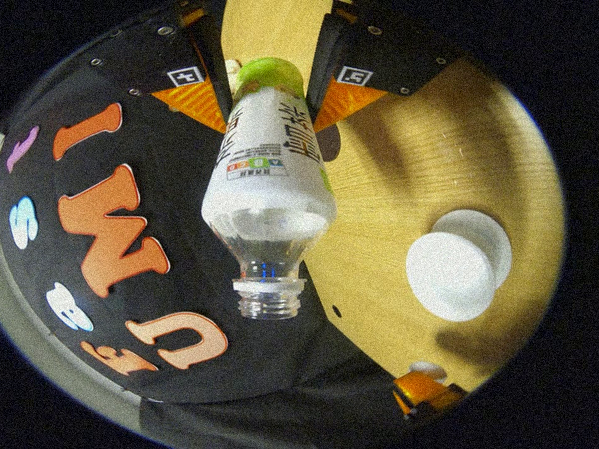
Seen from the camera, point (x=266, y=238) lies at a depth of 7cm.
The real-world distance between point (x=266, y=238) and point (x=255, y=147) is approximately 4cm.
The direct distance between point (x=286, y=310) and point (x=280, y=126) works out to 9cm.
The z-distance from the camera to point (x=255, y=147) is 7cm.
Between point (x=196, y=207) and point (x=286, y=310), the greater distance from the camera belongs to point (x=196, y=207).
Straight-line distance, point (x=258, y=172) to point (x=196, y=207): 43cm.
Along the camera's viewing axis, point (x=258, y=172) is 7cm out.
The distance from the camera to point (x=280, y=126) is 8cm.
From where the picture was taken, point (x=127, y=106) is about 29cm away.
